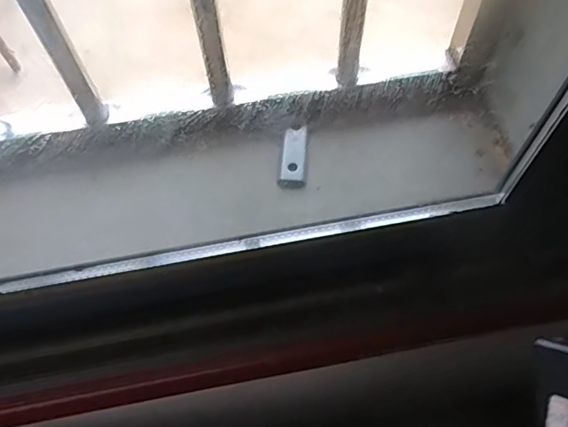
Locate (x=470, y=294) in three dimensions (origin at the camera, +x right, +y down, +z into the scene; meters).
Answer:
(0.150, 0.066, 0.398)

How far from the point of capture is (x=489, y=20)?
45.6 cm

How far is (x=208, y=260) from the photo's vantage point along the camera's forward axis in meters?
0.34

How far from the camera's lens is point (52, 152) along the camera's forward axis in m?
0.47

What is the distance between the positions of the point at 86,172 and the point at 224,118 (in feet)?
0.46

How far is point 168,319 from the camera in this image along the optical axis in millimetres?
372

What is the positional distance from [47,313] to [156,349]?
0.265 ft

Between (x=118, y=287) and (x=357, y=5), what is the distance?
0.993 feet

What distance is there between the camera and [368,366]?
1.11 metres

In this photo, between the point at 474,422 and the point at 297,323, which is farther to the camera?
the point at 474,422

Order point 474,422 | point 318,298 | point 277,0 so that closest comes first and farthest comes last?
1. point 318,298
2. point 474,422
3. point 277,0

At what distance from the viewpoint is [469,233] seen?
0.36 metres

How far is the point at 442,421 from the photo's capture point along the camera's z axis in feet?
3.51

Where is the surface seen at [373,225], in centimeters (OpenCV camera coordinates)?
(6.3, 0.9, 35.2)

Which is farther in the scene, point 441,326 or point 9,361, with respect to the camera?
point 441,326

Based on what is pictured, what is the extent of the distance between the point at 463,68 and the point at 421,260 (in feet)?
0.71

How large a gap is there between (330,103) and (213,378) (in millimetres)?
286

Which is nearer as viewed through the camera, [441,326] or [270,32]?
[441,326]

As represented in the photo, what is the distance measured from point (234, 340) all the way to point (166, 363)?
5.3 cm

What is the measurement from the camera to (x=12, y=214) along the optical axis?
47.4 centimetres

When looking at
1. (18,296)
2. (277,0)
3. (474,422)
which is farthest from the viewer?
(277,0)

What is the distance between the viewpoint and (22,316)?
351 millimetres

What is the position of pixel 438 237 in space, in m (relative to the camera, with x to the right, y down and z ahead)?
(0.114, 0.018, 0.366)
